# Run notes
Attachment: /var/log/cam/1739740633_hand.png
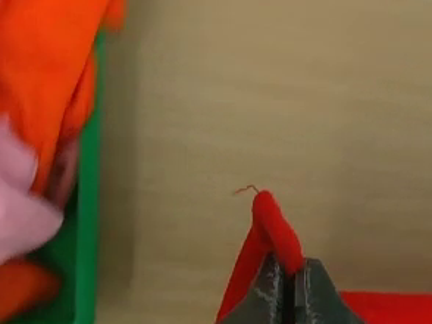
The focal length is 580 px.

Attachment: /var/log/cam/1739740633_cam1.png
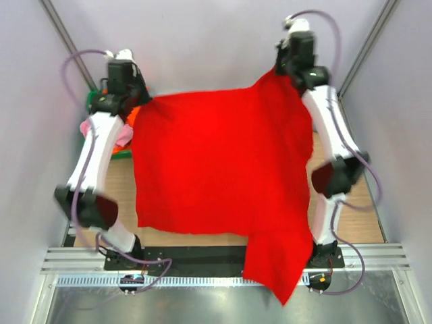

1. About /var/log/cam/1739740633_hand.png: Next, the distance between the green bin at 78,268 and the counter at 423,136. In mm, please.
322 millimeters
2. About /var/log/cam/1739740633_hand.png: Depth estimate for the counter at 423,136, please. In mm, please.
520 millimeters
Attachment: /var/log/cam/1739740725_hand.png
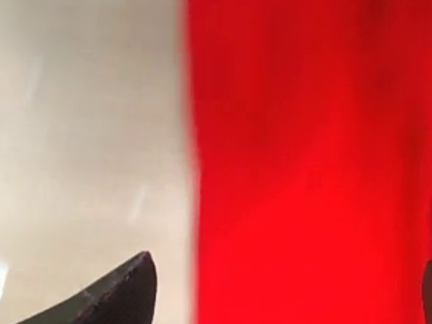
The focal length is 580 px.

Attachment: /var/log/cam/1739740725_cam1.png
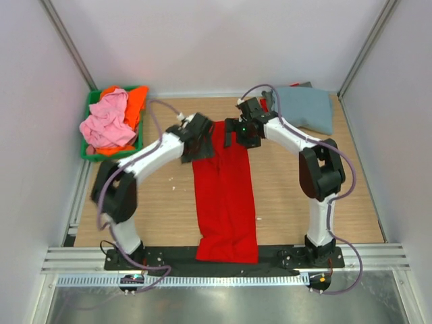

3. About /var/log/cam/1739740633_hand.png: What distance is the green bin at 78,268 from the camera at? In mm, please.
407 millimeters
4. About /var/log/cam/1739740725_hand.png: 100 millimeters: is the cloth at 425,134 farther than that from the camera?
yes
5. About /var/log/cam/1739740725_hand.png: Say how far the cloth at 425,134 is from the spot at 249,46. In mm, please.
76 millimeters
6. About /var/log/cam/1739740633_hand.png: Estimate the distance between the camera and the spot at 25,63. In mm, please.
440 millimeters
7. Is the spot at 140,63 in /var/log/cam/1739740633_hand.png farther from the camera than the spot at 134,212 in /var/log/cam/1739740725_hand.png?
yes
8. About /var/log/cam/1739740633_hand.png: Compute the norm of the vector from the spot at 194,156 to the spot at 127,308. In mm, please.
134 millimeters
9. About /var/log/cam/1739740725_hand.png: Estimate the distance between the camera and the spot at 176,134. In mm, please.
227 millimeters
